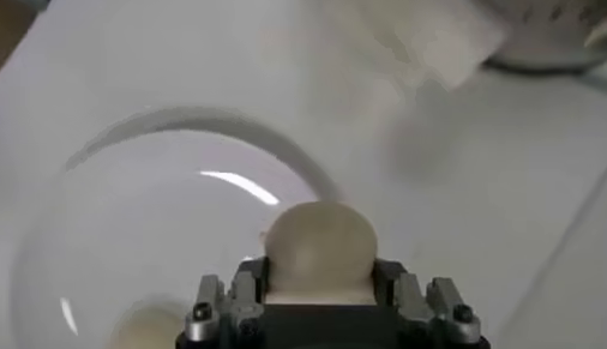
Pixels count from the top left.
Q1. how far away is the spot at pixel [239, 5] from the camera in this shot
Measure in meters. Answer in JSON.
A1. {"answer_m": 0.393}

Q2. please estimate depth for the spot at pixel [320, 13]
Measure in meters. Answer in JSON.
A2. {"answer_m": 0.407}

Q3. Need depth of the spot at pixel [444, 168] from the camera. Measure in meters. Answer in JSON.
A3. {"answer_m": 0.442}

Q4. Let me check the distance from the spot at pixel [191, 14] to the spot at pixel [444, 168]. Measure in meters. Answer in JSON.
A4. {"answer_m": 0.309}

Q5. Distance of the spot at pixel [107, 28] relative to the spot at pixel [239, 5]? Measure in meters. Answer in JSON.
A5. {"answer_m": 0.127}

